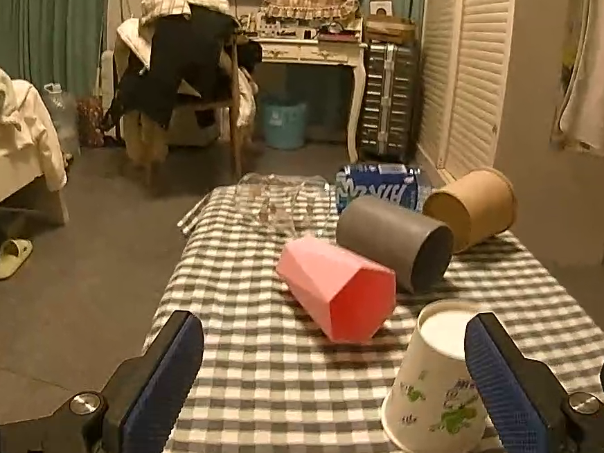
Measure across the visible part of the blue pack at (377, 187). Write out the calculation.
Real span ≈ 11.3 cm
Opposite edges: (335, 188), (428, 186)
Span in pixels = √((428 − 335)² + (188 − 186)²) = 93 px
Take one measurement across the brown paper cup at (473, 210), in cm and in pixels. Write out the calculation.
Real span ≈ 7.2 cm
Opposite edges: (457, 179), (487, 237)
Span in pixels = √((487 − 457)² + (237 − 179)²) = 65 px
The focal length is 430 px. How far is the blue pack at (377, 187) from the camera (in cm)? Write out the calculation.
Distance = focal length × real span ÷ span in pixels = 430 × 11.3 ÷ 93 = 52.2 cm
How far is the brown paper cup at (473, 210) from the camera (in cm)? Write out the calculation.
Distance = focal length × real span ÷ span in pixels = 430 × 7.2 ÷ 65 = 47.6 cm
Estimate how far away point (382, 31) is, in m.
2.291
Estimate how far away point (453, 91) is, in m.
1.975
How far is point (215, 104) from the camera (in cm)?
189.7
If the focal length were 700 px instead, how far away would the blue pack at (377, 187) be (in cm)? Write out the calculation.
Distance = focal length × real span ÷ span in pixels = 700 × 11.3 ÷ 93 = 85.1 cm
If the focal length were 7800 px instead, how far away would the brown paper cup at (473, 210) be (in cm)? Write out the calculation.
Distance = focal length × real span ÷ span in pixels = 7800 × 7.2 ÷ 65 = 864.0 cm
